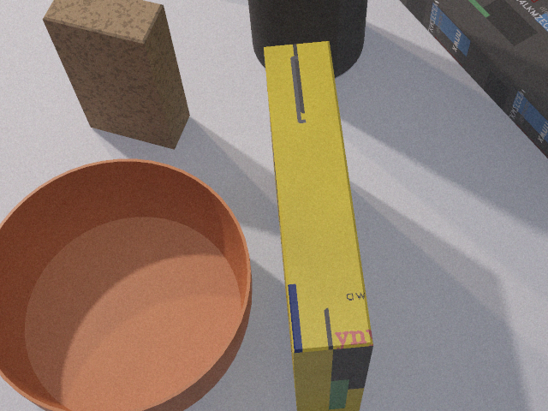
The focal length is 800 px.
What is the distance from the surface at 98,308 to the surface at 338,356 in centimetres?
13

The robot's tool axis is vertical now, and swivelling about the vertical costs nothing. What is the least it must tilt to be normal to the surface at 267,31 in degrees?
90

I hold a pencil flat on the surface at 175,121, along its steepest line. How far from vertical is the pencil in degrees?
0

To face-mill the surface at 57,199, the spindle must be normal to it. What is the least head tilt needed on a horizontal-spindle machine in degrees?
3

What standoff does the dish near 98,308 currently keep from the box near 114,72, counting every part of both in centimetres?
3

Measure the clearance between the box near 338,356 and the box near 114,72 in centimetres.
5

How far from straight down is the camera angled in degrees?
28

